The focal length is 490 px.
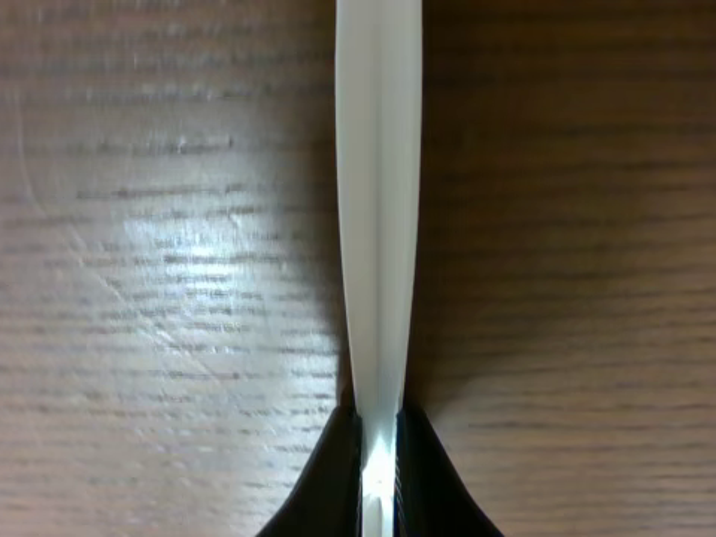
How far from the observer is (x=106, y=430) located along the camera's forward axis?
0.340ft

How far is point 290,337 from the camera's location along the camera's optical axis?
89 millimetres

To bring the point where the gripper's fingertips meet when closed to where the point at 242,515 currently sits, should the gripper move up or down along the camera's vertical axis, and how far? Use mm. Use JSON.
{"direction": "down", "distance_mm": 24}

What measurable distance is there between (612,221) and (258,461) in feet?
0.28

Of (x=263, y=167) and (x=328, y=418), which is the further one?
(x=328, y=418)

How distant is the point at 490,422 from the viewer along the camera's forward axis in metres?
0.10

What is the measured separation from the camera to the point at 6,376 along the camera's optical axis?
9.8 centimetres

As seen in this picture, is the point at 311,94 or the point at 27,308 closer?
the point at 311,94

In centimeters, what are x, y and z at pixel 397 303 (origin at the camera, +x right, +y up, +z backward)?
(0.7, -0.6, -8.2)

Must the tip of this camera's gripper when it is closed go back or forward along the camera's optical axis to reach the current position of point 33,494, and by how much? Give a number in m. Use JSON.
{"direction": "forward", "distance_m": 0.021}

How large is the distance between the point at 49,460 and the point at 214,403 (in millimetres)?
45

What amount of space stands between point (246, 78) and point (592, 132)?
0.163 ft

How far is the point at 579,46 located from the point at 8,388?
0.393 feet

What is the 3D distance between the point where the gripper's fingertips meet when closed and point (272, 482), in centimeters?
2.8

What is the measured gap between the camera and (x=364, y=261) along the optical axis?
0.08 m

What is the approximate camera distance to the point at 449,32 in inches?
2.49

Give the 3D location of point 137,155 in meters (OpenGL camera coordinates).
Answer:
(-0.033, 0.017, -0.074)

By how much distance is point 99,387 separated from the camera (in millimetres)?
98

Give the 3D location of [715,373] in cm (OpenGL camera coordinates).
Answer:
(6.6, -1.9, -8.7)

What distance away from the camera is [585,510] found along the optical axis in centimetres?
10.8

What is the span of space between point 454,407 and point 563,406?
21 mm

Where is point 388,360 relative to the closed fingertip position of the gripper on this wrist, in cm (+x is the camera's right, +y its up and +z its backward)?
(0.4, 1.8, 0.8)

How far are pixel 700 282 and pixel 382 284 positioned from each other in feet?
0.17

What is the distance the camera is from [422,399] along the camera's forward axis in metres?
0.09

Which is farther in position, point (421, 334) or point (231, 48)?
point (421, 334)
